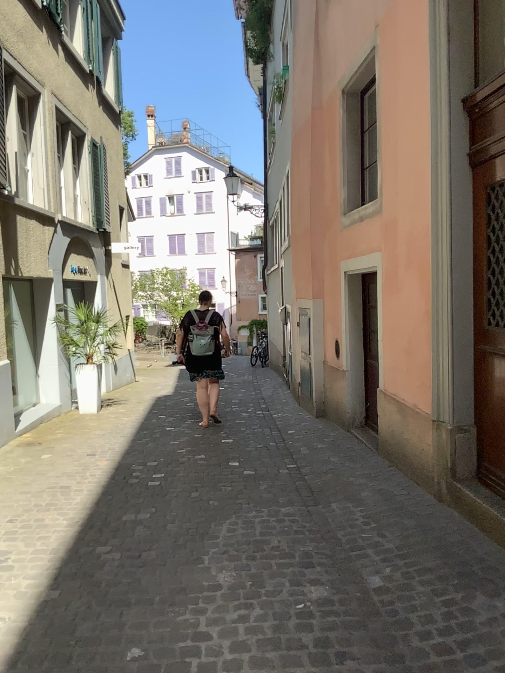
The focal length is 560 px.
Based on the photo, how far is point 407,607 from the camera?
2.46 metres

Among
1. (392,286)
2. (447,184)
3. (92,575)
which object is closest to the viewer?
(92,575)

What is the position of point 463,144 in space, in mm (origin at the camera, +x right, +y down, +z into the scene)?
(1251, -1135, 3350)

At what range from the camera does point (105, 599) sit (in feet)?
8.54

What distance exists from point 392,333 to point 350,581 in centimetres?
215

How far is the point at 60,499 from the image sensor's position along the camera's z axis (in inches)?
159

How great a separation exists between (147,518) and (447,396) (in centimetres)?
207

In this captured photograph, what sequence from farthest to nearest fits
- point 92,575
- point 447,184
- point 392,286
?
1. point 392,286
2. point 447,184
3. point 92,575

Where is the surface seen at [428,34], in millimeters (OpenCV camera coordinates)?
(1060, -1818, 3393)

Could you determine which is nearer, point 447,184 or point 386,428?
point 447,184

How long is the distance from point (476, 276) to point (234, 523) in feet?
6.97

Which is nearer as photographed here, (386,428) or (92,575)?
(92,575)

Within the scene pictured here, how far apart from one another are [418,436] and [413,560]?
1.17 meters

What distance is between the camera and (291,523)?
352 centimetres

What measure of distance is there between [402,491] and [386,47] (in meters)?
3.32

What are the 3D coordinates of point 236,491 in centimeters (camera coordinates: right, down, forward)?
(-13, 117, 417)

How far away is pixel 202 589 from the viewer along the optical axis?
269 centimetres

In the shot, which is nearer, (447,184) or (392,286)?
(447,184)

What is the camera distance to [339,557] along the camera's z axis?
300 cm

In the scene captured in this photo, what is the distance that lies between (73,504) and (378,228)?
10.4 feet

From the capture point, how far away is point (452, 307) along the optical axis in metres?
3.49

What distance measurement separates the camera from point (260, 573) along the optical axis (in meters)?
2.85

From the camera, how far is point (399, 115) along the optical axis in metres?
4.11
